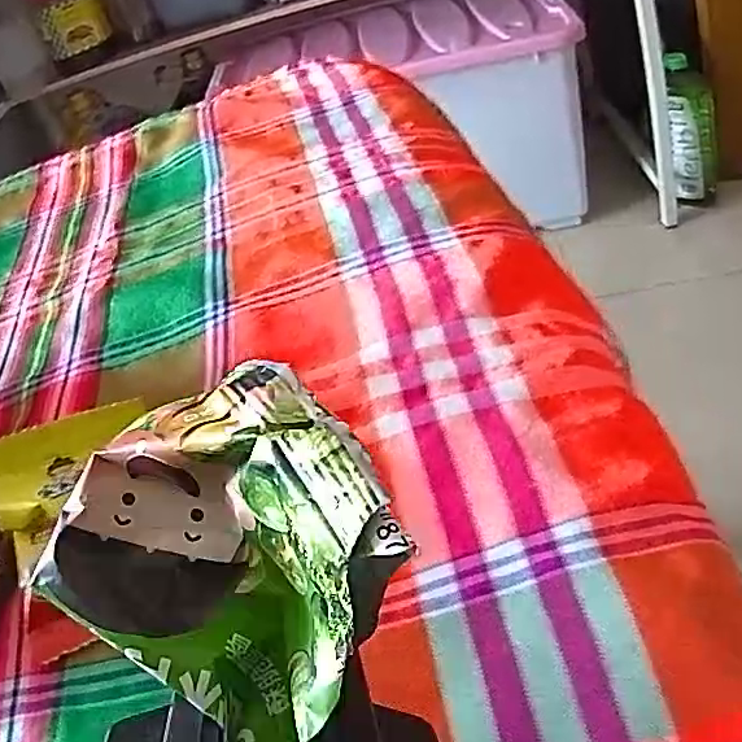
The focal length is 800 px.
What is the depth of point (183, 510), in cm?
9.5
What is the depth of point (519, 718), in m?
0.149
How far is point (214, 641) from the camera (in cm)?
9.4
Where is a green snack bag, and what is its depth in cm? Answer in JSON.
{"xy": [234, 544], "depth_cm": 9.4}
